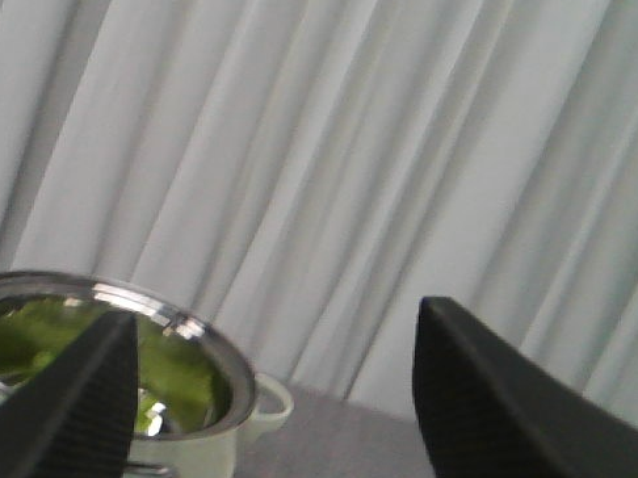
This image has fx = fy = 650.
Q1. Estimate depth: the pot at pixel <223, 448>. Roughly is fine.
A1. 46 centimeters

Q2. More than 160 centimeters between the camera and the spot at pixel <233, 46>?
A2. nope

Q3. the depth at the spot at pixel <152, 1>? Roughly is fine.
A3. 76 centimeters

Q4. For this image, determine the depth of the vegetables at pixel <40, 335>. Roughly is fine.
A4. 56 centimeters

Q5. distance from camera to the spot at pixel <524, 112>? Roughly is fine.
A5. 86 centimeters

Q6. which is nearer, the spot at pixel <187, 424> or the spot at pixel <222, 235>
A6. the spot at pixel <187, 424>

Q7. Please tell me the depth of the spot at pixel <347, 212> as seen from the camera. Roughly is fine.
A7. 86 centimeters

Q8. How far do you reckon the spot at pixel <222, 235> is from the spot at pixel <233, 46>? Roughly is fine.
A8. 25 centimeters

